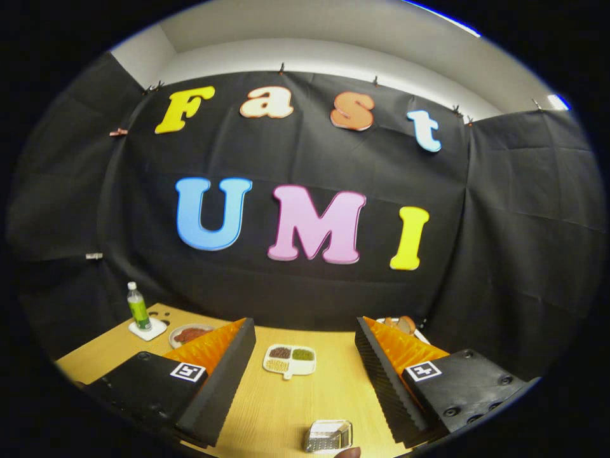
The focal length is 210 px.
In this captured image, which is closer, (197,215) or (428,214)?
(197,215)

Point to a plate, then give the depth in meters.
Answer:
(175, 338), 0.499 meters

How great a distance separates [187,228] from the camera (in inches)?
29.62

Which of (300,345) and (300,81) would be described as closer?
(300,345)

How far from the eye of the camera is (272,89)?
0.75 m

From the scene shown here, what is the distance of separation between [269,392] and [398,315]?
0.73m

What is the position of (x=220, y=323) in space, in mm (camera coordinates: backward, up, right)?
(-712, -432, -344)

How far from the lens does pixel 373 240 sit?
81.0 centimetres

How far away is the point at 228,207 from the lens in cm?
76.0

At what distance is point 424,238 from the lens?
842mm

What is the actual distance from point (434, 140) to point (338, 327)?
114.4cm

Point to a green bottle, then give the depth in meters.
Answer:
[138,307], 0.480 meters

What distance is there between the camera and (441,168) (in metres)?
0.84

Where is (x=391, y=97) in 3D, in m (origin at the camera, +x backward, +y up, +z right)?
(-0.801, 0.787, 0.439)

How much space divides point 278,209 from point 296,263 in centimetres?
24.4

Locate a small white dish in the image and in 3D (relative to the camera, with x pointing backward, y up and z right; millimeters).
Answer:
[289, 360], at (-499, -446, -49)

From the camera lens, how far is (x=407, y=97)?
0.81m

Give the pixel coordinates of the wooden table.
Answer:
(279,414)

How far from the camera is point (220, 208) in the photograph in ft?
2.49

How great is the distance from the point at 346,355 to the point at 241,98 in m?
1.24

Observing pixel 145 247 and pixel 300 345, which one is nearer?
pixel 300 345
